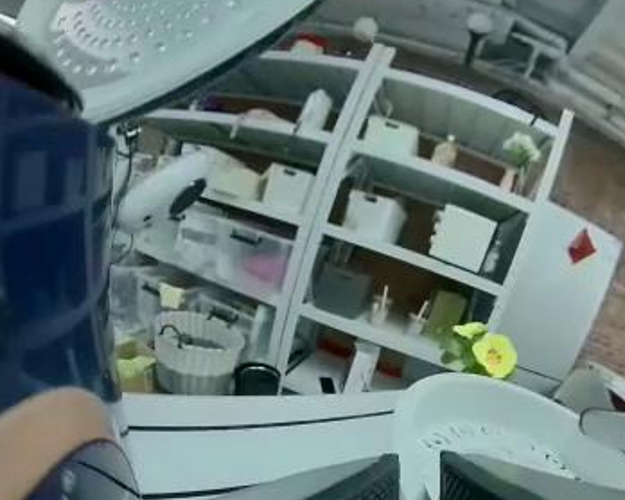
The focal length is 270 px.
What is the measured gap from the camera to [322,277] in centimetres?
135.8

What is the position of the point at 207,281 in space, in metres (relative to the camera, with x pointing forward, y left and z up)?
(1.704, 0.633, -0.168)

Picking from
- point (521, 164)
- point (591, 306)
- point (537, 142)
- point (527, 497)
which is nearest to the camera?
point (527, 497)

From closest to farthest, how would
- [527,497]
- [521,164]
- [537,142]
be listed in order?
[527,497] < [537,142] < [521,164]

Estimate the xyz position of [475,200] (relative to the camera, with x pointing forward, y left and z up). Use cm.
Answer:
(125.3, -80.2, 29.4)

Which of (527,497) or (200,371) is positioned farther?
(200,371)

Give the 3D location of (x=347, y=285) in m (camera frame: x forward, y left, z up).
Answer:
(1.302, -0.162, -0.164)

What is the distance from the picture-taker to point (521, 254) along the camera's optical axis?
0.974 metres

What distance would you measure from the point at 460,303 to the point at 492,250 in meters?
0.332

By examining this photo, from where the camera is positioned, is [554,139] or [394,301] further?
[394,301]

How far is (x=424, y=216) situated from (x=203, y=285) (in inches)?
57.02

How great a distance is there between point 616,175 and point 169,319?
3009 millimetres

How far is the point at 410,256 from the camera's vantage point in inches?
46.62

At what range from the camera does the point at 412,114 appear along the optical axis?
61.66 inches

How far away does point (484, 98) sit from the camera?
108.5cm

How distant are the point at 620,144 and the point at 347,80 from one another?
2032 mm

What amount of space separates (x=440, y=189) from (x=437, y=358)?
88.9cm

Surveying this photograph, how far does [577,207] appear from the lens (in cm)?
135.1

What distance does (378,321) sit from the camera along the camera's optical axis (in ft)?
4.247

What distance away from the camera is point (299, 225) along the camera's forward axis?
1389 mm

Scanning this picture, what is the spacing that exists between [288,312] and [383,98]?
1.294m

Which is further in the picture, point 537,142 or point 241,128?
point 241,128

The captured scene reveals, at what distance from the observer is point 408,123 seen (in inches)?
66.87
